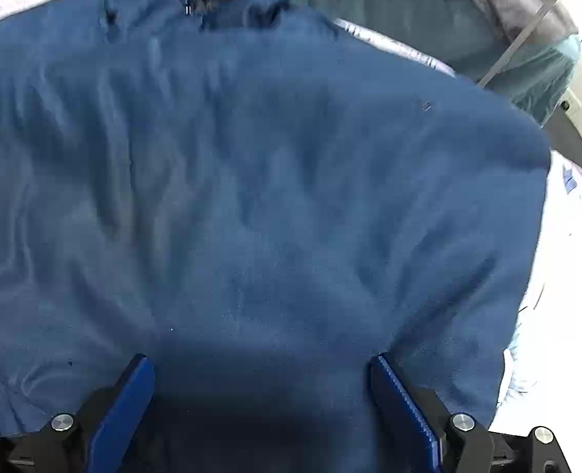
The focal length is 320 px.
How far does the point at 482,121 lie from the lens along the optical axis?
6.51 inches

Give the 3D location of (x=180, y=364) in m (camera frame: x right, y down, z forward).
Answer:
(-0.045, 0.052, 0.119)

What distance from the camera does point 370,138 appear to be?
0.504 ft

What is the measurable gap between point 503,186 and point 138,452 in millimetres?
235

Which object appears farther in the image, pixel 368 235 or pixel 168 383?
pixel 368 235

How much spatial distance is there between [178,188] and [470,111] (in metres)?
0.177

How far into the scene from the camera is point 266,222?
0.479ft

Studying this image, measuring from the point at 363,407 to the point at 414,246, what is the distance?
0.254ft

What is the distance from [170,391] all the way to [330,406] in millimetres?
67

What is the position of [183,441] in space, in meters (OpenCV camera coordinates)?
(-0.042, 0.082, 0.104)

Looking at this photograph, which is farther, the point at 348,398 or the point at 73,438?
the point at 348,398

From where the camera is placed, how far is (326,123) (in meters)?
0.152

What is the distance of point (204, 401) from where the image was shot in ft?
0.369

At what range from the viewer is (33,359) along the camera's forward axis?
0.347 ft

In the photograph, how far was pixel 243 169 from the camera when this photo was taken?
14.9cm

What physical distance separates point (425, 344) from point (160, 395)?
120 mm

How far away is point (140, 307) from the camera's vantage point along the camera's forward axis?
0.132m

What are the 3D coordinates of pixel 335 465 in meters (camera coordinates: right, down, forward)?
(0.021, 0.093, 0.106)

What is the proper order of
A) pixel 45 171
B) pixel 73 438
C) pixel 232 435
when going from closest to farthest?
pixel 73 438 → pixel 232 435 → pixel 45 171

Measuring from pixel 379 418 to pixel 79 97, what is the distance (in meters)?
0.226

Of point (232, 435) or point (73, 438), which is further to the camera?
point (232, 435)

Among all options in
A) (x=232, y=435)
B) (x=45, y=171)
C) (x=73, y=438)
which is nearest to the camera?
(x=73, y=438)

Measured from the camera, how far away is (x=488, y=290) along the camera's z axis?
5.52 inches
